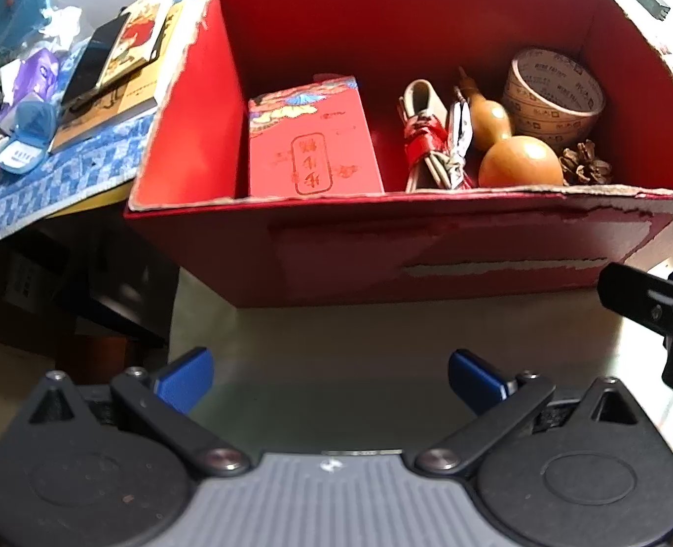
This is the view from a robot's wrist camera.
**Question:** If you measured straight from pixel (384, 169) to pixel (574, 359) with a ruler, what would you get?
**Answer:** About 19.0 cm

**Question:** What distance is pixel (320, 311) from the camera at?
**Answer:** About 23.4 cm

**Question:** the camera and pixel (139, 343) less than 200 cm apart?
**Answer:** Yes

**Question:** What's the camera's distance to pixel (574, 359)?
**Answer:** About 20.3 cm

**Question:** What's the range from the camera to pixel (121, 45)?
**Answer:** About 35.7 cm

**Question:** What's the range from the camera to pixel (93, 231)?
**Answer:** About 69.6 cm

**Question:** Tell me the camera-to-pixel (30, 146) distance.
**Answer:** About 37.6 cm

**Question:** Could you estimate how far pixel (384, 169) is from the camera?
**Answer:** About 25.9 cm

